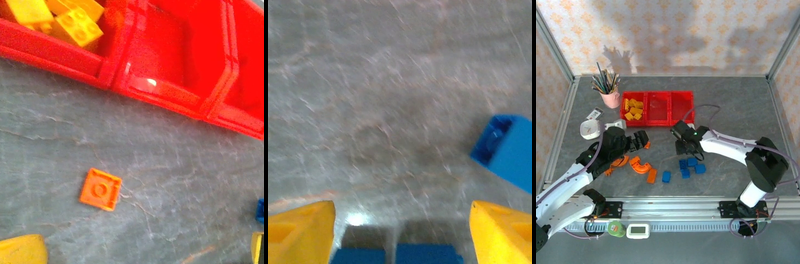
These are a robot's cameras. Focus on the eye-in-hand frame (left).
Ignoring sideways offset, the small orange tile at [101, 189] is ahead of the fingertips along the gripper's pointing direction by 13.1cm.
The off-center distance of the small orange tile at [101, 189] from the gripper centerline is 6.3cm to the left.
